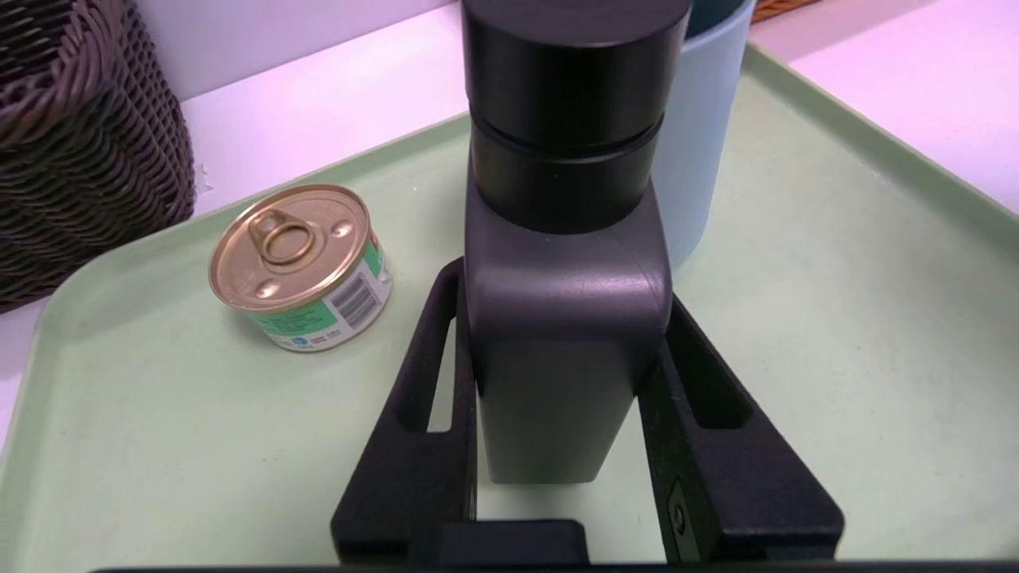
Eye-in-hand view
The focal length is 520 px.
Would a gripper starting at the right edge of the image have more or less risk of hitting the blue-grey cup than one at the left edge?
more
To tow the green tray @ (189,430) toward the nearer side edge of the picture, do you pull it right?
no
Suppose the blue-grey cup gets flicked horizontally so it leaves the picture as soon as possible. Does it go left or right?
right
